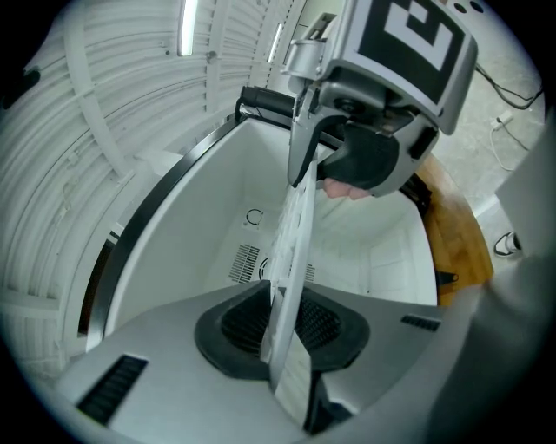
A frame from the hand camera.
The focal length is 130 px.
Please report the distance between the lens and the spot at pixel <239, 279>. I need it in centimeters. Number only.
26.8
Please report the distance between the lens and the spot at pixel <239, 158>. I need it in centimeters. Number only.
21.3
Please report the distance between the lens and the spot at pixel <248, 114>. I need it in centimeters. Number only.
19.1
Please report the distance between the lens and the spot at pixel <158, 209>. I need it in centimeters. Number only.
8.8
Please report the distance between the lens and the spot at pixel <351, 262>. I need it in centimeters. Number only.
35.3
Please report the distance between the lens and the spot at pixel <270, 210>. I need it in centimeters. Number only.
36.4
